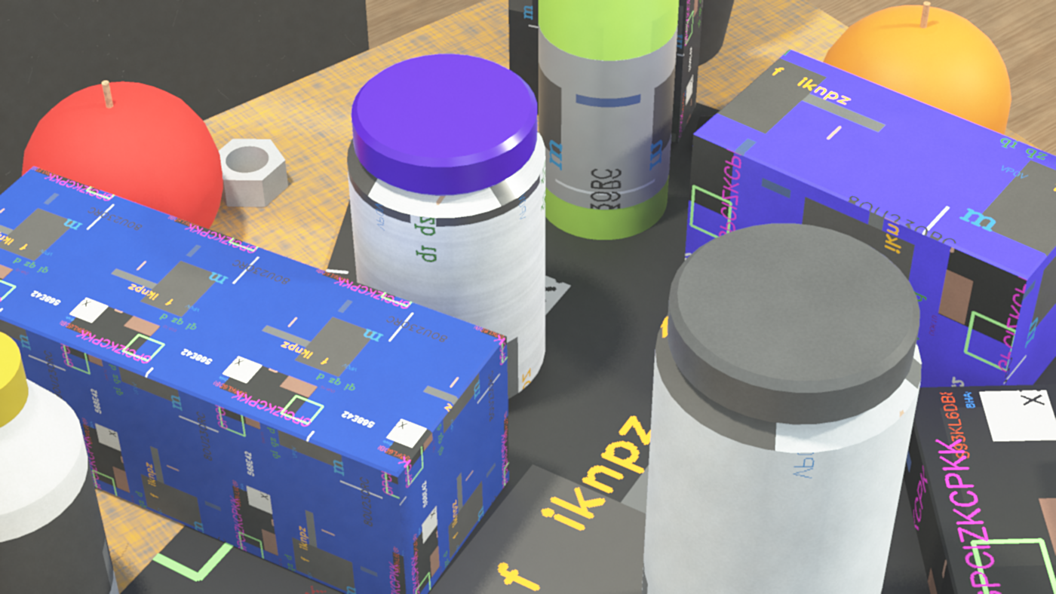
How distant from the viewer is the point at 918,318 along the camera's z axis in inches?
18.92

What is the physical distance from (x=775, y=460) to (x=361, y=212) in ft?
0.639

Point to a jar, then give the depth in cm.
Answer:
(454,197), 60.1 cm

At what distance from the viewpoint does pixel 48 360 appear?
607 millimetres

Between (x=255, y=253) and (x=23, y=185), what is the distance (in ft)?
0.294

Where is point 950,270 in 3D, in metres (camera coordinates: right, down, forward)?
(0.137, -0.008, 0.626)

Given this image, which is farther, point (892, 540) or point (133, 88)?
point (133, 88)

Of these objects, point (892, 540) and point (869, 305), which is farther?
point (892, 540)

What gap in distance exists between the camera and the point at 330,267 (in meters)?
0.722

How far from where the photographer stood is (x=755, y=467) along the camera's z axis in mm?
478

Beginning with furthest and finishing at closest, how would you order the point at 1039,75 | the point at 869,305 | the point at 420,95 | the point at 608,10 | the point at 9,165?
the point at 1039,75
the point at 9,165
the point at 608,10
the point at 420,95
the point at 869,305

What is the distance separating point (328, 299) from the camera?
2.003ft

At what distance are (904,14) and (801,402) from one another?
0.303 metres

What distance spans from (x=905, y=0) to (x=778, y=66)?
133.3 centimetres

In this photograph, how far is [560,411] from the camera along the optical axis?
66.7 cm

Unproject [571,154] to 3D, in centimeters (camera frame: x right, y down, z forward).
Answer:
(1.6, -5.2, 71.1)

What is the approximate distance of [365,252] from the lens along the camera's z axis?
0.629 m

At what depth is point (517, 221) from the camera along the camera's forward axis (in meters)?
0.614
